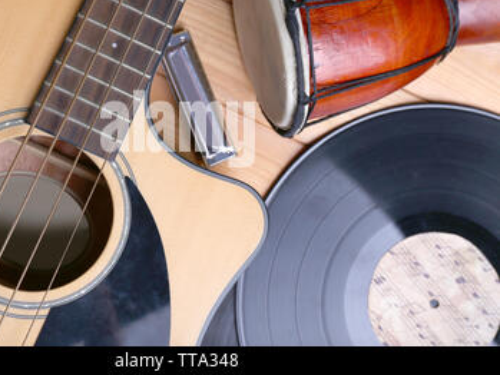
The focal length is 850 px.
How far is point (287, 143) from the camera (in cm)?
66.6
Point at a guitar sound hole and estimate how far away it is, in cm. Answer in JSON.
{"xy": [35, 215], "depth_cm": 57.1}
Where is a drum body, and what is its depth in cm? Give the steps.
Position in the image: (337, 26)
Edges: (239, 43), (454, 3)
Span in the image = √((454 − 239)² + (43 − 3)²) = 219 px
True span ≈ 14.5 cm
Depth = focal length × true span / span in the image = 850 × 14.5 / 219 = 56.3 cm
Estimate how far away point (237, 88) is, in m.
0.66
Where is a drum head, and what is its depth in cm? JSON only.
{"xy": [268, 37], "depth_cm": 57.0}
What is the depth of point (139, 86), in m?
0.55
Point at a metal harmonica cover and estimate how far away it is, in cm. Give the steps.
Position in the image: (196, 99)
Edges: (172, 36), (219, 162)
Span in the image = √((219 − 172)² + (162 − 36)²) = 134 px
True span ≈ 10.2 cm
Depth = focal length × true span / span in the image = 850 × 10.2 / 134 = 64.7 cm
